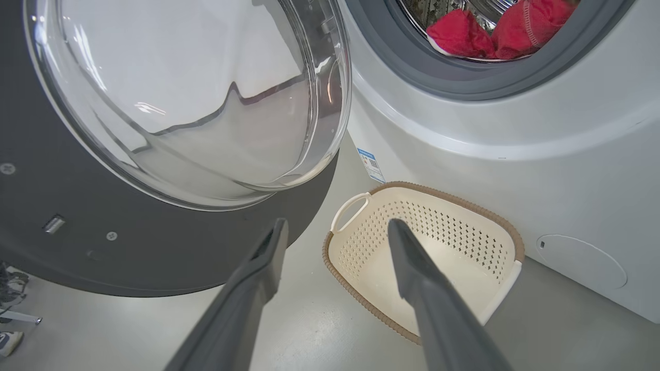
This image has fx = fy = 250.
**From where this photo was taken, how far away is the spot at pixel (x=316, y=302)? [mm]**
Looks like 529 millimeters.

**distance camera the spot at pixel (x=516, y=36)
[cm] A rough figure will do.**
About 28 centimeters from the camera.

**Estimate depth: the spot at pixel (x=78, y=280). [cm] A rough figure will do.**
I'd estimate 17 centimeters.

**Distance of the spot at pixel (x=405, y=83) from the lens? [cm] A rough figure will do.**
Around 38 centimeters.

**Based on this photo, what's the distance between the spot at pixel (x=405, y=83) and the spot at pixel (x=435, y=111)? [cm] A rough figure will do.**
I get 6 centimeters.

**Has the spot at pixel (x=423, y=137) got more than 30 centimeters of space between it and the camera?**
yes

